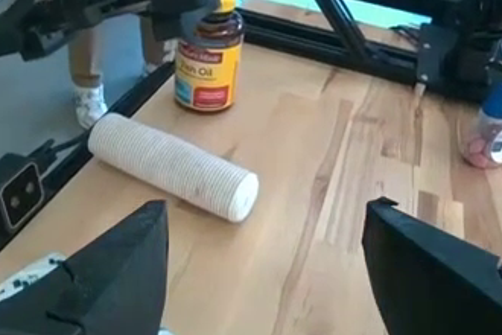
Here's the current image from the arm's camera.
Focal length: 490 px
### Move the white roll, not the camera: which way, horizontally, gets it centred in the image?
right

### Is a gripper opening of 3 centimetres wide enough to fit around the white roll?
No.

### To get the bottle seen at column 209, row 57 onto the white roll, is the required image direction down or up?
down

